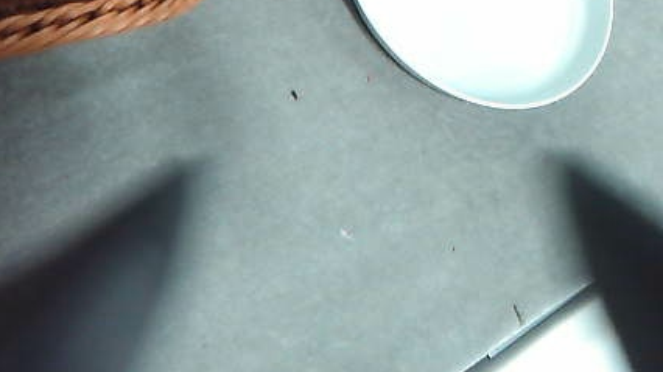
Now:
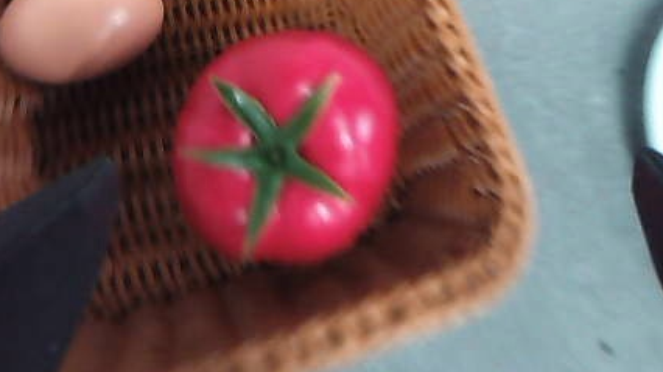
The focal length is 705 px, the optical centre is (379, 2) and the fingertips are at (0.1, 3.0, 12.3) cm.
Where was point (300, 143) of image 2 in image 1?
out of view
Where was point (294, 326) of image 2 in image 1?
out of view
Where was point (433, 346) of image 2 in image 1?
[143, 85]
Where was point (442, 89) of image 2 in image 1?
out of view
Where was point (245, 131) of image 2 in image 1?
out of view
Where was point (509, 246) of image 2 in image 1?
out of view
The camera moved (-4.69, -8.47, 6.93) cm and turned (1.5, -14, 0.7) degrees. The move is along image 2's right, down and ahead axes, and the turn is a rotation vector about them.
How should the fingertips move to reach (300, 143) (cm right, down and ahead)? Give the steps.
Same point in image 1: out of view, so can't triangulate
Depth by eye ~ 22.5 cm
Right of the camera = (x - centre x) * depth / focal length = (300 - 379) * 22.5 / 705 = -2.5 cm
Down from the camera = (y - centre y) * depth / focal length = (143 - 2) * 22.5 / 705 = 4.5 cm
Offset = (right, down, depth) - fingertips = (-2.5, 4.5, 22.5) - (0.1, 3.0, 12.3) = (-2.6, 1.5, 10.2) cm
Between the fingers? no
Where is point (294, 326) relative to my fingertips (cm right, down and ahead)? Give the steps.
Same point in image 1: out of view, so can't triangulate
Depth by eye ~ 22.1 cm
Right of the camera = (x - centre x) * depth / focal length = (294 - 379) * 22.1 / 705 = -2.7 cm
Down from the camera = (y - centre y) * depth / focal length = (326 - 2) * 22.1 / 705 = 10.2 cm
Offset = (right, down, depth) - fingertips = (-2.7, 10.2, 22.1) - (0.1, 3.0, 12.3) = (-2.8, 7.2, 9.8) cm
Between the fingers? no
